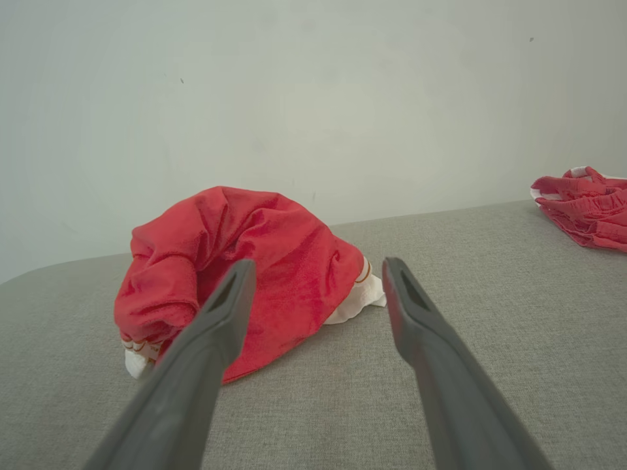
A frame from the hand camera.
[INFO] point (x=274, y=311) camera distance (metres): 0.239
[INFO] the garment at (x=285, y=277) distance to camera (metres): 0.249
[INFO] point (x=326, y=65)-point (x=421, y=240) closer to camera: point (x=421, y=240)
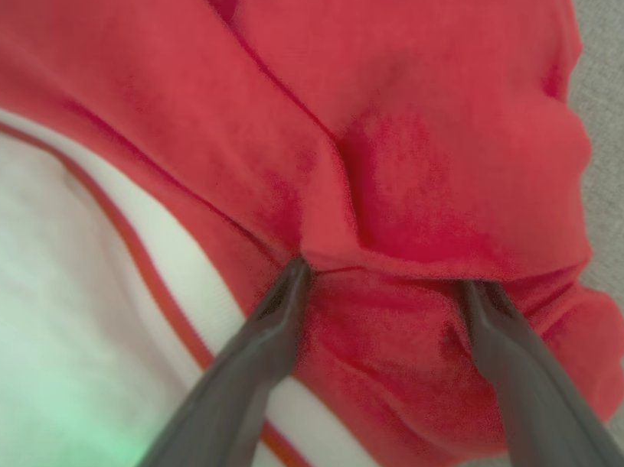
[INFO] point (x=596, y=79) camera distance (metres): 0.101
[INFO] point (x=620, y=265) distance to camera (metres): 0.089
